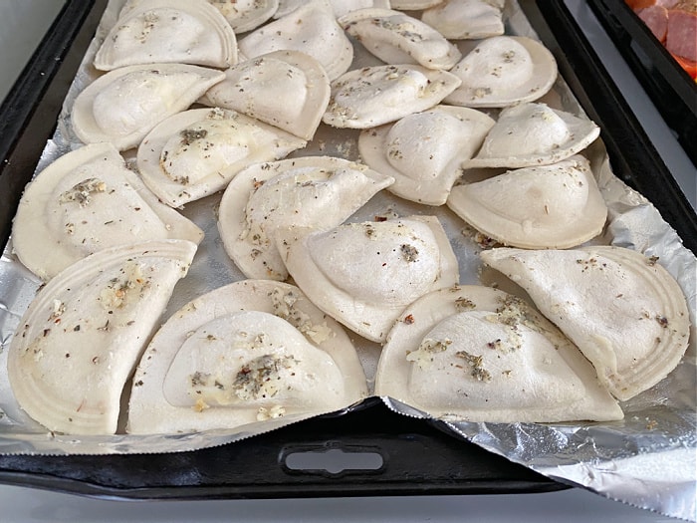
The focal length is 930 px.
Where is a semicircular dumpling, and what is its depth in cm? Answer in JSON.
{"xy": [487, 363], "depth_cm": 44.9}
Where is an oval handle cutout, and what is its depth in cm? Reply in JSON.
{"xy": [333, 461], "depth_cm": 43.5}
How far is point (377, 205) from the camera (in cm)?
56.5
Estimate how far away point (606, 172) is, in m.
0.56
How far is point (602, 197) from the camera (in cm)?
54.7
